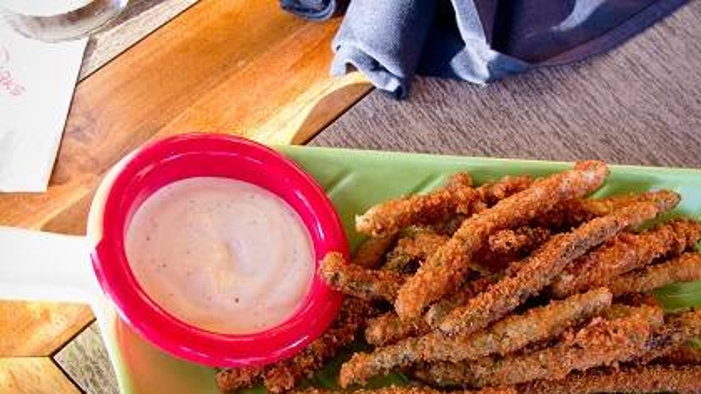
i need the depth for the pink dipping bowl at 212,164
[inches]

It's about 16.1in away.

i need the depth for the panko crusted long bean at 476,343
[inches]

It's about 15.7in away.

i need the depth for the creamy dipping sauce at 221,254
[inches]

It's about 15.9in away.

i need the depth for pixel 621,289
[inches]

It's about 16.5in away.

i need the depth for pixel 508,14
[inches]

It's about 18.9in away.

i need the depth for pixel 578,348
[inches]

It's about 15.9in away.

